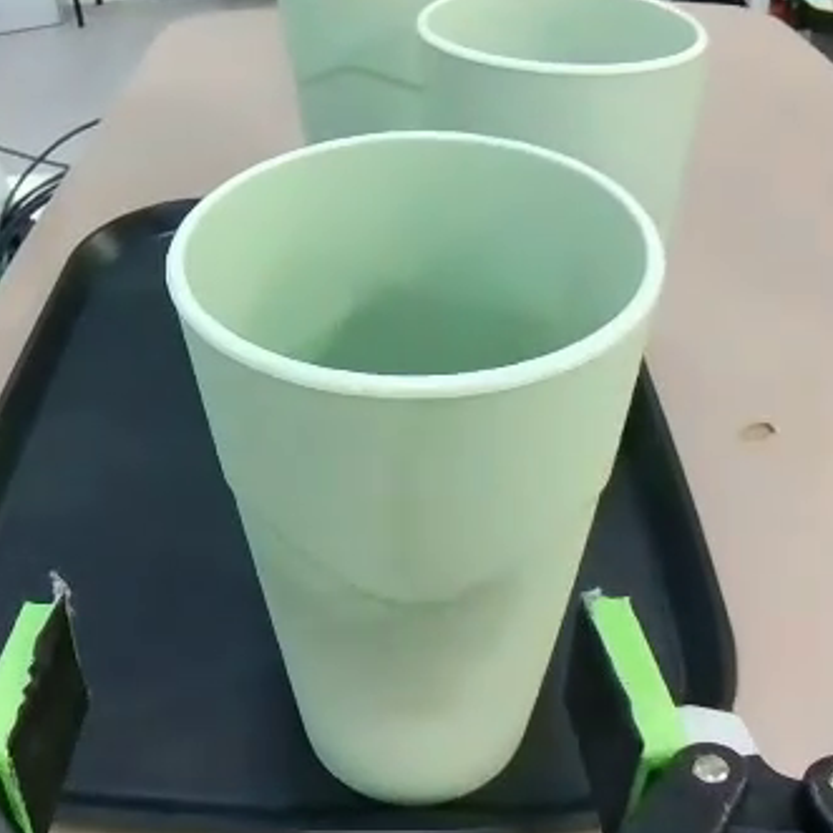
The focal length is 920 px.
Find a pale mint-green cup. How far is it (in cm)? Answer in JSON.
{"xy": [416, 310], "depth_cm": 21.1}
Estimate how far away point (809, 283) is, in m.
0.411
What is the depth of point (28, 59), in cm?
350.4
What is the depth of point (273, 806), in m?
0.233
